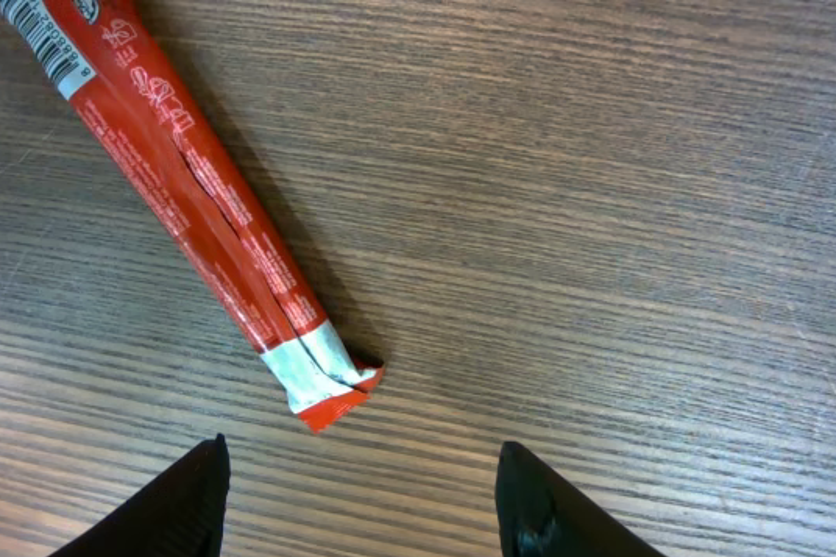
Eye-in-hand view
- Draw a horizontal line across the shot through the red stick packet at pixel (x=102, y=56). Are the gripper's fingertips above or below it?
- below
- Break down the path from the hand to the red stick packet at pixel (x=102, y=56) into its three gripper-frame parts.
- left 6.2 cm, up 7.0 cm, forward 5.9 cm
